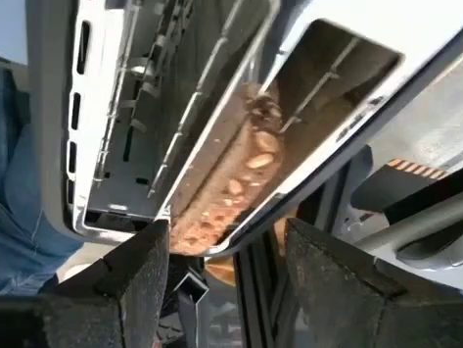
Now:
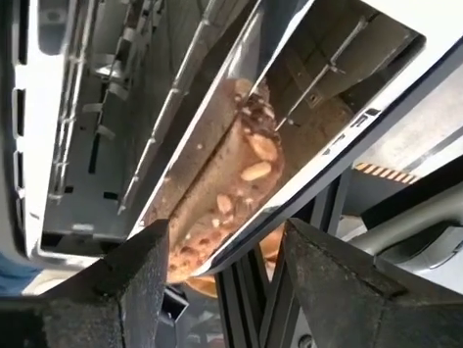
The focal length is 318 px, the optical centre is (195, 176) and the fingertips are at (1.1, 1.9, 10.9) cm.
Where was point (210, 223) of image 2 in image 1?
[223, 203]
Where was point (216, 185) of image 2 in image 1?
[229, 172]
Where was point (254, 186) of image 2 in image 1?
[259, 173]
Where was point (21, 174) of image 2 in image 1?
[72, 160]
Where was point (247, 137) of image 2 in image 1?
[254, 133]
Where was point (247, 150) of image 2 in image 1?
[252, 143]
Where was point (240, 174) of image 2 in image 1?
[246, 162]
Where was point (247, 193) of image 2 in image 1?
[253, 178]
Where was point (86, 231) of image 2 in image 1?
[121, 211]
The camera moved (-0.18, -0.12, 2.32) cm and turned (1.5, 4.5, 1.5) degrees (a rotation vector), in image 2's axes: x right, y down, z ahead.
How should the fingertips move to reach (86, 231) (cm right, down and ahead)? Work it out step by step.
In image 1: (121, 211)
Lens distortion: small
Corrected for the turn = (121, 211) rotated by (-1.5, -4.5, -1.5) degrees = (95, 223)
Shift in x = 95 - 86 = 9 px, too small to triangulate
Estimated depth ≈ 16.5 cm
Right of the camera = (x - centre x) * depth / focal length = (86 - 195) * 16.5 / 318 = -5.7 cm
Down from the camera = (y - centre y) * depth / focal length = (231 - 176) * 16.5 / 318 = 2.9 cm
From the fingertips = (right, down, depth) - fingertips = (-5.7, 2.9, 16.5) - (1.1, 1.9, 10.9) = (-6.8, 1.0, 5.6) cm
Would the fingertips close on that exact spot? no
